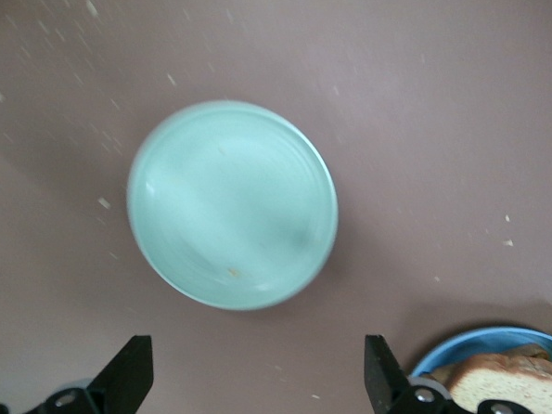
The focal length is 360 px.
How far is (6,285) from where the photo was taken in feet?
1.374

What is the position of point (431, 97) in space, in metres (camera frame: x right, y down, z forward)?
(0.142, -0.099, 0.322)

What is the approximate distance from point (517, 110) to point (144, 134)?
1.154 ft

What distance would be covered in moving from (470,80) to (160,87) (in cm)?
28.8

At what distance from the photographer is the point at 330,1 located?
0.315 metres

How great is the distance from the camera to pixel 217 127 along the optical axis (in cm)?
34.2

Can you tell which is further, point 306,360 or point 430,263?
point 306,360

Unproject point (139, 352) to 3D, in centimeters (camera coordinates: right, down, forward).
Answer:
(-5.2, 5.5, 13.8)

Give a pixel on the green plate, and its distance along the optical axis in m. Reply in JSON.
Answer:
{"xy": [233, 202], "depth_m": 0.361}

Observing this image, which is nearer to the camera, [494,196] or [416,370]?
[494,196]

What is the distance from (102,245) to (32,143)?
128 mm

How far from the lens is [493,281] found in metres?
0.352

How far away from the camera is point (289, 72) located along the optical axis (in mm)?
332

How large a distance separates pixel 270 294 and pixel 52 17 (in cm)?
34.4

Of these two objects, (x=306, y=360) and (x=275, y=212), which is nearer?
(x=275, y=212)

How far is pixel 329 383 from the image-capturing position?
39.8 cm

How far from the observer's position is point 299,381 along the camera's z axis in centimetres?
40.2

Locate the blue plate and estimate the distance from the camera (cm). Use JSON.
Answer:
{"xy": [483, 342], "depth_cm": 35.8}

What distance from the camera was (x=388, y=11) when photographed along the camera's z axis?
1.021 feet
